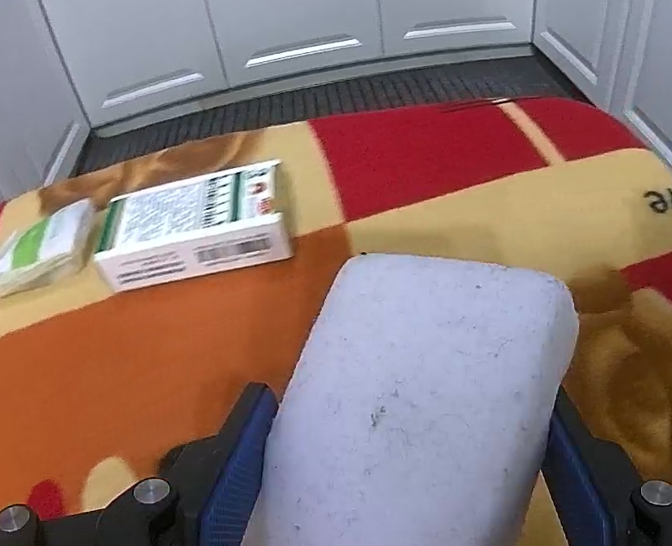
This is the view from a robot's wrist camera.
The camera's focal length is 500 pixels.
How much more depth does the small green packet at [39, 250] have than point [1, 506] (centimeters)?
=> 7.9 centimetres
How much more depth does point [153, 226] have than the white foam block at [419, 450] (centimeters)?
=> 15.5 centimetres
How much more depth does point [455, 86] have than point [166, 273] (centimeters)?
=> 106.4 centimetres
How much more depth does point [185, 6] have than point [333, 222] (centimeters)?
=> 90.6 centimetres
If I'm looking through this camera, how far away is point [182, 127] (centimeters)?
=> 138.1 centimetres
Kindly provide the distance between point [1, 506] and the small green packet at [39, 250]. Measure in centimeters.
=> 14.8 centimetres
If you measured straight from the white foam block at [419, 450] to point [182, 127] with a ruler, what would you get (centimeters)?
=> 144.6 centimetres
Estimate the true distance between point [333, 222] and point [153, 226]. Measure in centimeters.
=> 9.6 centimetres
